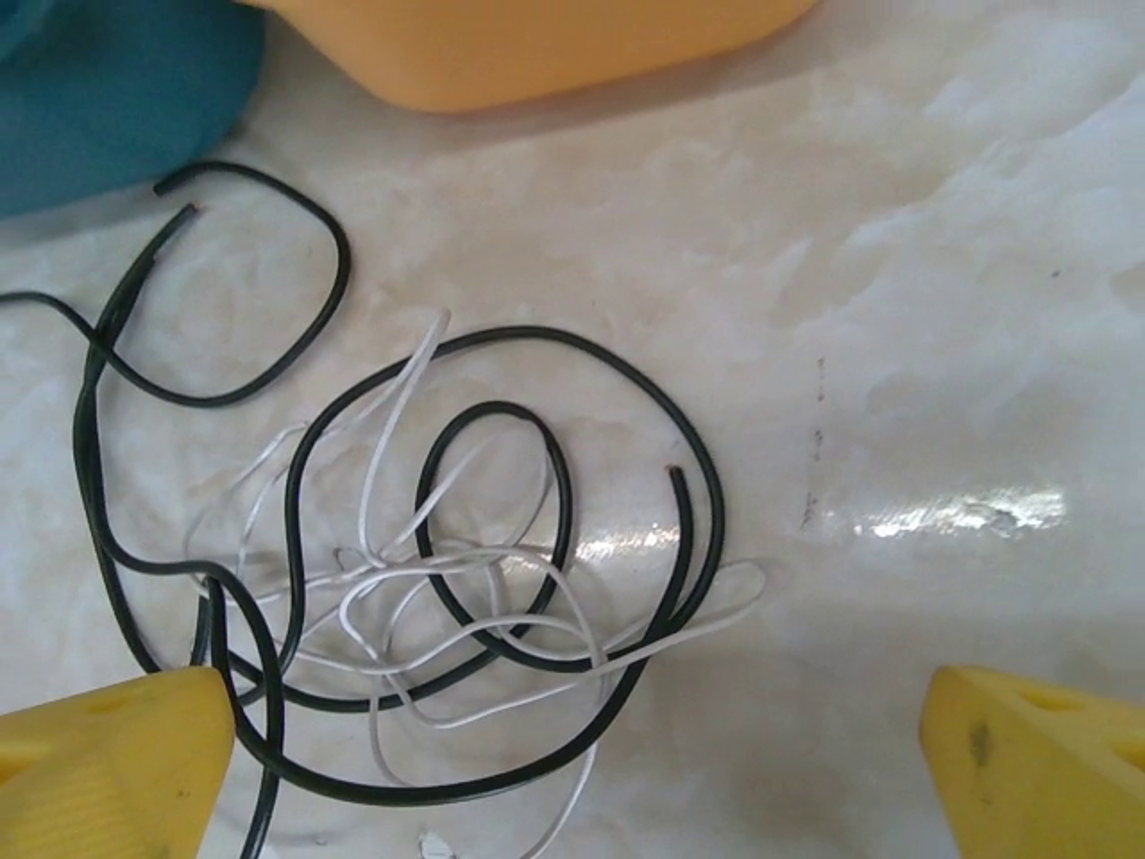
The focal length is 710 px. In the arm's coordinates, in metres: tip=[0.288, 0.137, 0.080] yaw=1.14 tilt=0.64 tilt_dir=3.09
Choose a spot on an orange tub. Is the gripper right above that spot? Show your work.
Orange tub: pixel (426, 54)
Going straight down, the gripper lands at: (656, 631)
Gap right in the picture ≈ -0.041 m
Gap up in the picture ≈ 0.126 m
Picture right, in the arm's axes = (cos(yaw), sin(yaw)) = (cos(1.14), sin(1.14)) = (0.418, 0.909)
Picture up, in the arm's axes = (-sin(yaw), cos(yaw)) = (-0.909, 0.418)
Move = gap right · picture right + gap up · picture up = -0.041 · (0.418, 0.909) + 0.126 · (-0.909, 0.418) = (-0.132, 0.015) m
Goal = tip + move = (0.288, 0.137) + (-0.132, 0.015) = (0.156, 0.152) m
Distance to move = √((-0.132)² + 0.015²) = 0.133 m
Lined up (within 0.02 m)? 0.133 ≥ 0.02, so no
